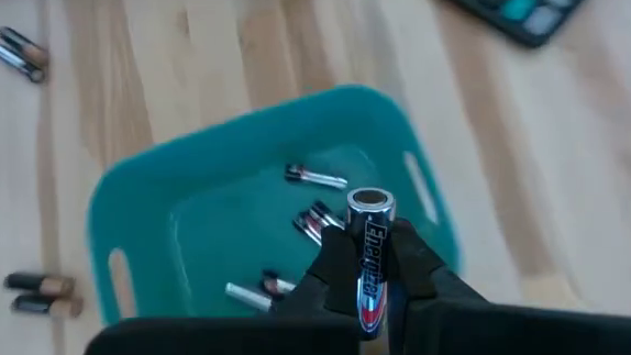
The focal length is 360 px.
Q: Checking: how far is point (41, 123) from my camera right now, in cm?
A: 32.3cm
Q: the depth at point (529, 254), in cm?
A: 26.6cm
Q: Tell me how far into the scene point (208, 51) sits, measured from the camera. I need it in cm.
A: 32.6cm
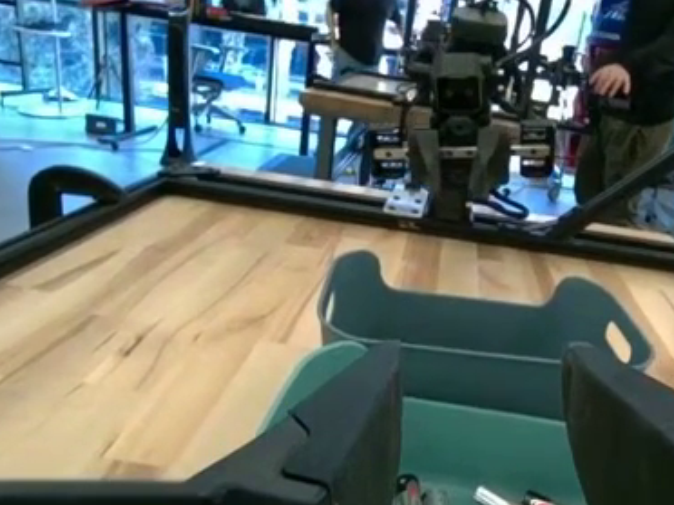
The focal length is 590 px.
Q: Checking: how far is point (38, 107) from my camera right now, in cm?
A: 374.5cm
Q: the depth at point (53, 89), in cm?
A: 367.1cm
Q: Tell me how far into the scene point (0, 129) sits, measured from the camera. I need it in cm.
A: 355.9cm
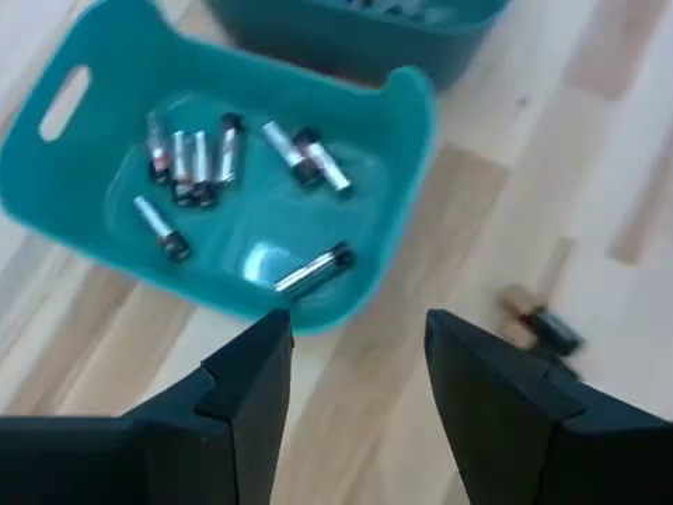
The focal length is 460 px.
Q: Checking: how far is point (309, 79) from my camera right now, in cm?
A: 26.2cm
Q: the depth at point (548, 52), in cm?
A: 31.6cm
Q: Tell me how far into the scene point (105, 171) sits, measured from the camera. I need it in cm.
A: 28.9cm
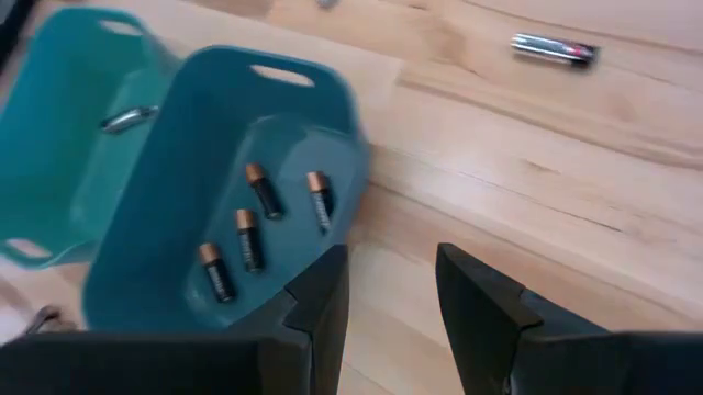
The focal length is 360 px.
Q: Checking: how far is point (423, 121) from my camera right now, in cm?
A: 26.3cm
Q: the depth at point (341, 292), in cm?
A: 8.7cm
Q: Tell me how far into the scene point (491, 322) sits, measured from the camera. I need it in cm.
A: 6.9cm
